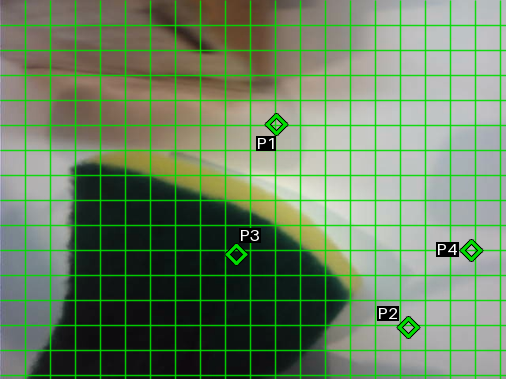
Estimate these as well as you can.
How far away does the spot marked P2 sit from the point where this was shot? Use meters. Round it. 0.09 metres
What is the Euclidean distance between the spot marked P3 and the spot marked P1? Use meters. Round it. 0.04 metres
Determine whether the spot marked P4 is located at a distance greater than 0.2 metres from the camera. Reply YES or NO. NO
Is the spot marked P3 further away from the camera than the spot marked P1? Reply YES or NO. NO
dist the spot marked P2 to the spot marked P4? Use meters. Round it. 0.02 metres
